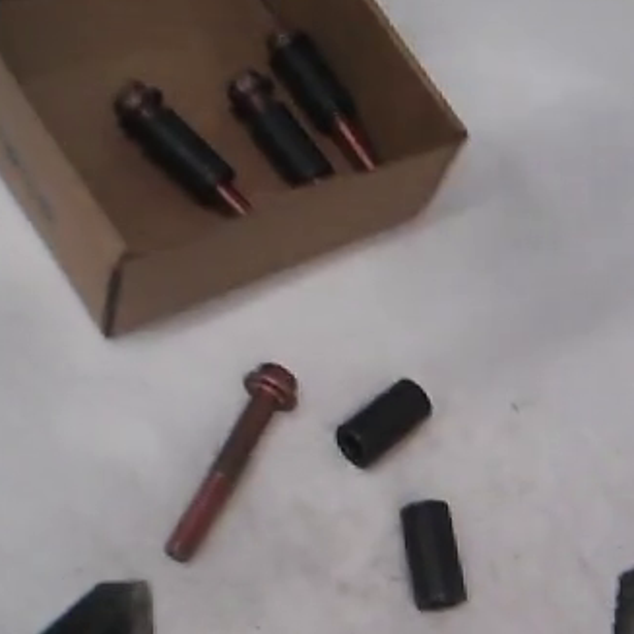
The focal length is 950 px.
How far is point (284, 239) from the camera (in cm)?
33.8
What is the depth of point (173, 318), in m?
0.335
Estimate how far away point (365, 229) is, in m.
0.371
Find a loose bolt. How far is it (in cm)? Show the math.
Pixel: (221, 475)
Endpoints: (191, 559), (281, 368)
Span in the image = sqrt((281 - 191)**2 + (559 - 368)**2) = 211 px
Physical span ~ 7.0 cm
Distance = focal length * physical span / span in the image = 950 * 7.0 / 211 = 31.5 cm
